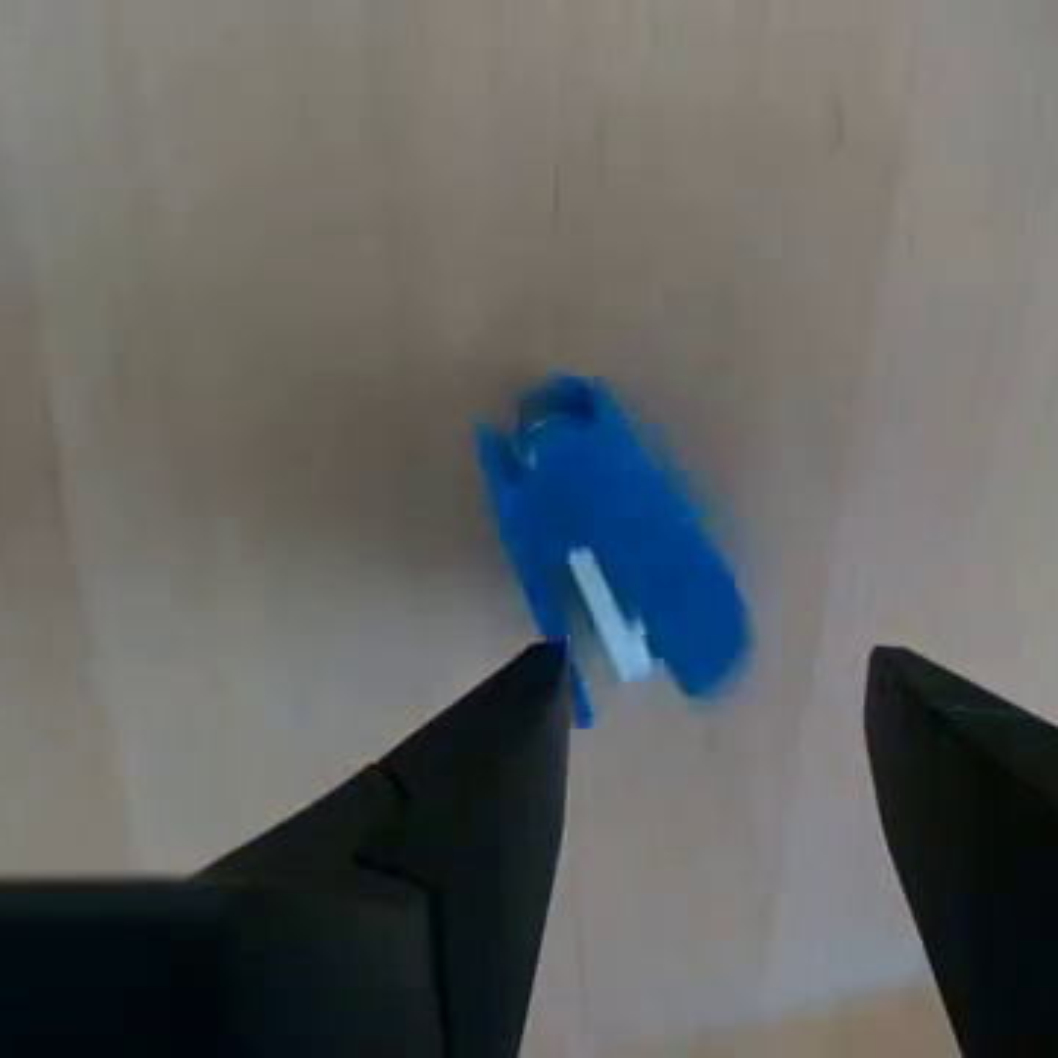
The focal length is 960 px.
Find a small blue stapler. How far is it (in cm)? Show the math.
Position in the image: (615, 559)
Edges: (522, 584), (698, 508)
Span in pixels = √((698 − 522)² + (584 − 508)²) = 192 px
True span ≈ 2.2 cm
Depth = focal length × true span ÷ span in pixels = 960 × 2.2 ÷ 192 = 11.0 cm
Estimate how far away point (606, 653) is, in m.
0.122
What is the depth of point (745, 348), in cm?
11.6
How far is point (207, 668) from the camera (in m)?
0.112
